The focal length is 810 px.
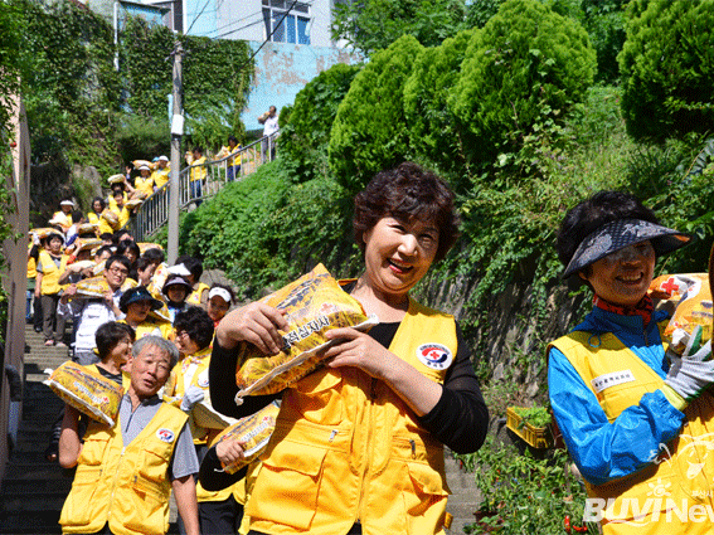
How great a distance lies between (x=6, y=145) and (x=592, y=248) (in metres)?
3.79

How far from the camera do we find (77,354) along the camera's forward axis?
7.83 m

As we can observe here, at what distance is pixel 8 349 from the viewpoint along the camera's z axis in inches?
348

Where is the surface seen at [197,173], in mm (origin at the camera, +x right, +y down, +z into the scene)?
(-4293, -2535, 21825)

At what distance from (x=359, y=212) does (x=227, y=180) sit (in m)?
19.2

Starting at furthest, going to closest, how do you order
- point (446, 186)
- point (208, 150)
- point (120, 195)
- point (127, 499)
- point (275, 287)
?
point (208, 150) > point (120, 195) > point (275, 287) > point (127, 499) > point (446, 186)

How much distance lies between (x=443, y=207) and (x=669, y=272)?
334 cm

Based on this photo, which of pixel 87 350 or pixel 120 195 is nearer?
pixel 87 350

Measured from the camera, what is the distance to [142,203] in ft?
70.7

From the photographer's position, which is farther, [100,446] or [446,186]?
[100,446]

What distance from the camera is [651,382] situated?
2653 millimetres

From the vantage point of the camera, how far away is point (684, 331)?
246 cm

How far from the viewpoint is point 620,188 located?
6986 millimetres

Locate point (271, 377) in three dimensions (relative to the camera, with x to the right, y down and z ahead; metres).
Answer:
(-0.26, 0.33, 2.45)

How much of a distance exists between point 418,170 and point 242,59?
27554 millimetres

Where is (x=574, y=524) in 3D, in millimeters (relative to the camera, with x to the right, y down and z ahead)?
(1447, 1706, 5400)

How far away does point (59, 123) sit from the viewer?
25587 millimetres

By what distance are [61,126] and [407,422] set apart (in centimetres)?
2550

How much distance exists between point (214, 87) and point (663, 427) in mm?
27797

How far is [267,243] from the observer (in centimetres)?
1665

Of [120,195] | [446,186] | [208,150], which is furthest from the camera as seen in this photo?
[208,150]

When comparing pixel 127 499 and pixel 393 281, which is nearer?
pixel 393 281

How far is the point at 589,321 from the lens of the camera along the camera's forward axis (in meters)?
2.87
